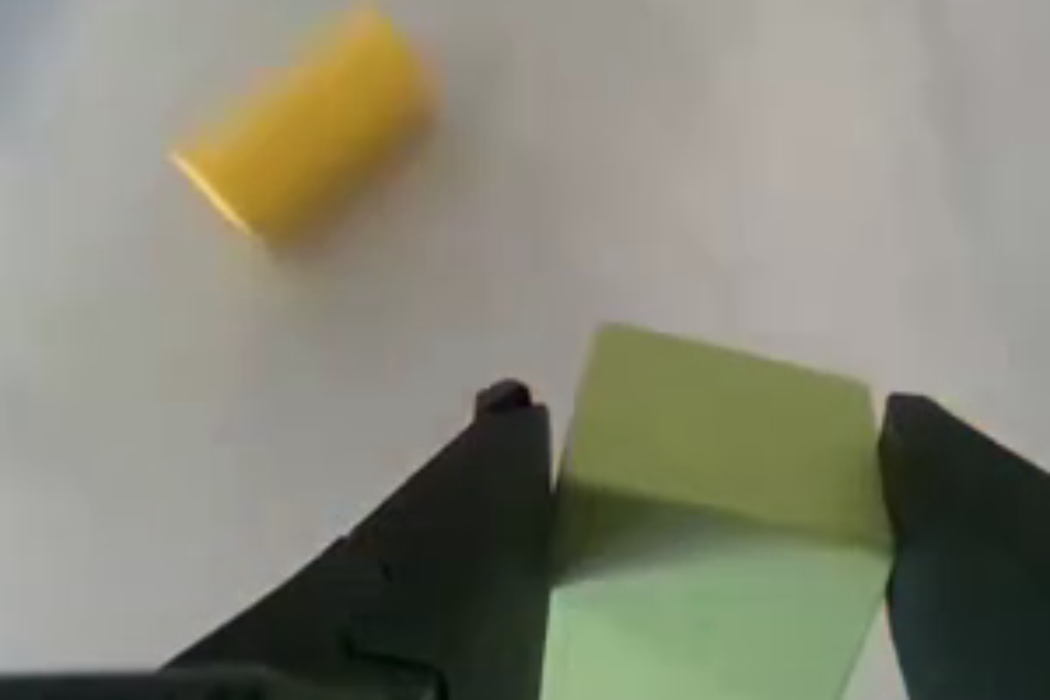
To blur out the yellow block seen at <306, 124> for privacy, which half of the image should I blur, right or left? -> left
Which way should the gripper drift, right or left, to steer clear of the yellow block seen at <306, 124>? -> right
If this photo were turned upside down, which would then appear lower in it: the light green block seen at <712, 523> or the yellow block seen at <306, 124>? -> the yellow block
